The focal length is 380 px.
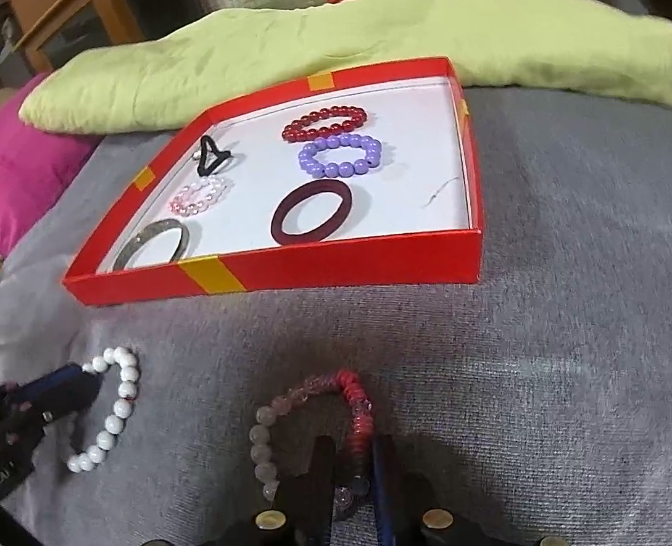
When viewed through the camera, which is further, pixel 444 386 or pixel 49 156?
pixel 49 156

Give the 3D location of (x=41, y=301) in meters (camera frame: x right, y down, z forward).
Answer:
(-0.273, 0.011, 0.274)

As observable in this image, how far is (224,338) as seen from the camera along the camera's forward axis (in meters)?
0.171

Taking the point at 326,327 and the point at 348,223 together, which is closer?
the point at 326,327

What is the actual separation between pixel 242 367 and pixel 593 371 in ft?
0.470

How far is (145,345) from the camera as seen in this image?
0.185 metres

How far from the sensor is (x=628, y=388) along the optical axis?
0.105 meters

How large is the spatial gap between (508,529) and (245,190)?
246mm

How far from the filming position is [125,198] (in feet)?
0.930

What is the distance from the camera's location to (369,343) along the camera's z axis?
14.8cm

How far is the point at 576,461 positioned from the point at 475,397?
4.3cm

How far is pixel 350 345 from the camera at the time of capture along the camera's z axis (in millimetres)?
150

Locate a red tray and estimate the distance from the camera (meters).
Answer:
(344,277), 0.167 meters

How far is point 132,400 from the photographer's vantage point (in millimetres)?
162

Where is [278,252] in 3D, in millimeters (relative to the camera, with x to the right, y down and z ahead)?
(-24, -9, 160)

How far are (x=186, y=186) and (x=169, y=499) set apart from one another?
25.1 centimetres

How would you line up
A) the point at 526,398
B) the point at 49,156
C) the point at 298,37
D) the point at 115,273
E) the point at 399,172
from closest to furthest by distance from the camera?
the point at 526,398
the point at 115,273
the point at 399,172
the point at 298,37
the point at 49,156

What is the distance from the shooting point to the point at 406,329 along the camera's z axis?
14.9 centimetres
